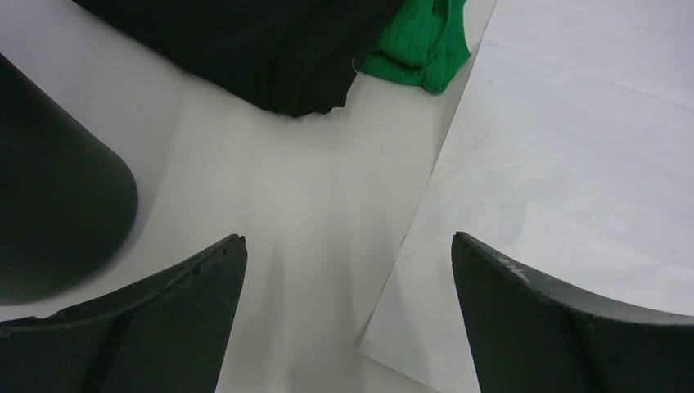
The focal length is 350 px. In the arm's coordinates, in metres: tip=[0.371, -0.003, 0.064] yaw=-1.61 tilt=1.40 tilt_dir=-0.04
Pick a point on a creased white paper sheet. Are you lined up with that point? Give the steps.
Creased white paper sheet: at (562, 180)
Where the gripper would land if lowered vertically: (347, 277)
Offset right in the picture ≈ 0.139 m
Offset up in the picture ≈ 0.061 m
Picture right, in the arm's axes = (cos(yaw), sin(yaw)) = (cos(-1.61), sin(-1.61)) = (-0.039, -0.999)
Picture up, in the arm's axes = (-sin(yaw), cos(yaw)) = (0.999, -0.039)
Move = offset right * picture right + offset up * picture up = 0.139 * (-0.039, -0.999) + 0.061 * (0.999, -0.039) = (0.056, -0.141) m
New position = tip + move = (0.371, -0.003) + (0.056, -0.141) = (0.427, -0.144) m
Length of the move = sqrt(0.056^2 + (-0.141)^2) = 0.152 m
Lined up (within 0.02 m)? 0.152 >= 0.02, so no
